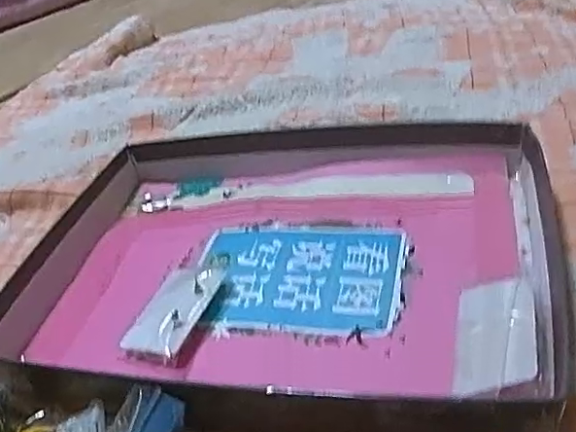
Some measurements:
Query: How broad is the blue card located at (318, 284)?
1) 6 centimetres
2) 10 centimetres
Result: 2
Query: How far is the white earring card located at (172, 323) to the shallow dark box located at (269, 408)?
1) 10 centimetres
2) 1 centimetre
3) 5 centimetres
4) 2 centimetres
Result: 1
